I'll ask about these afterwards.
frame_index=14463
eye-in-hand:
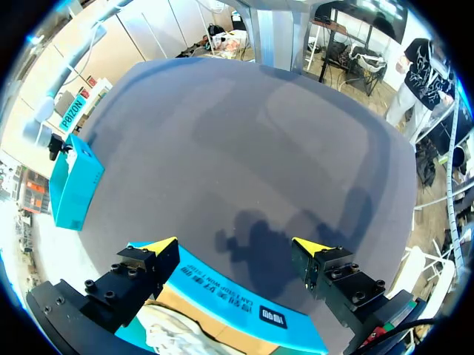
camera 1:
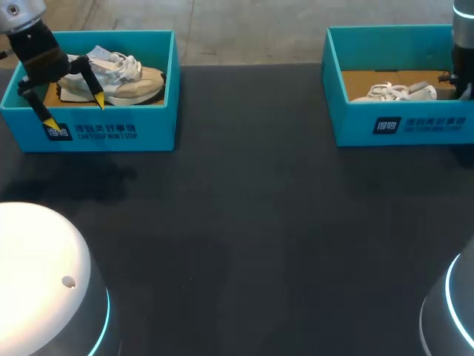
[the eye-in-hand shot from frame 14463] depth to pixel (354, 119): 34.8 centimetres
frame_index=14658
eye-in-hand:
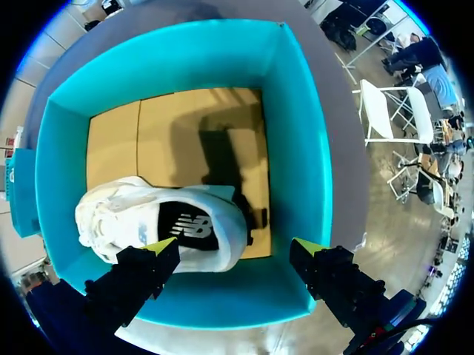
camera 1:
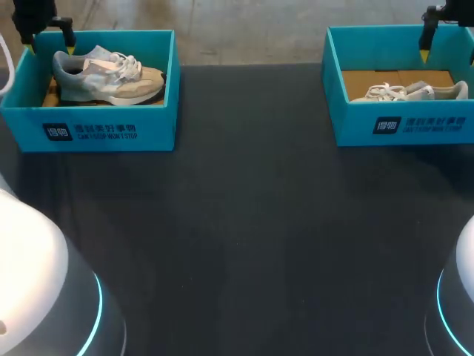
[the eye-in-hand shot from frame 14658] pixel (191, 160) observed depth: 22.6 centimetres
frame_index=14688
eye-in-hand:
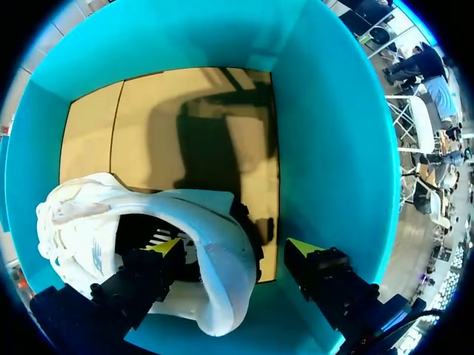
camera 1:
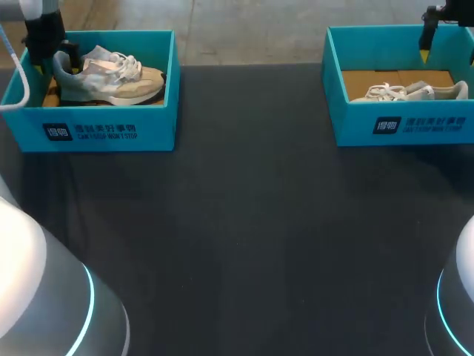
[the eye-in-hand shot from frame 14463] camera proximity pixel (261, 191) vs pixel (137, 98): pixel (261, 191)
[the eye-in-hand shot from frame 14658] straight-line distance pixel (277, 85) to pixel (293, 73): 4.8 centimetres
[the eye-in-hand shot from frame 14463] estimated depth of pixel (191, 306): 26.4 centimetres
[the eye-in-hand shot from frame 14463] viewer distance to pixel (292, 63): 67.5 centimetres
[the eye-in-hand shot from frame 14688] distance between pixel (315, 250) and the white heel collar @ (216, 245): 5.8 centimetres
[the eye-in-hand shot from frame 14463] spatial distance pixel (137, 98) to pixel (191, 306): 80.1 centimetres
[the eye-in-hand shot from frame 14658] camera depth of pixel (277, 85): 15.8 centimetres
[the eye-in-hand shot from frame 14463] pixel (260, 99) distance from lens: 40.9 centimetres
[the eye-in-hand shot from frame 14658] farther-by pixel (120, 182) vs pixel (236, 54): 4.2 centimetres
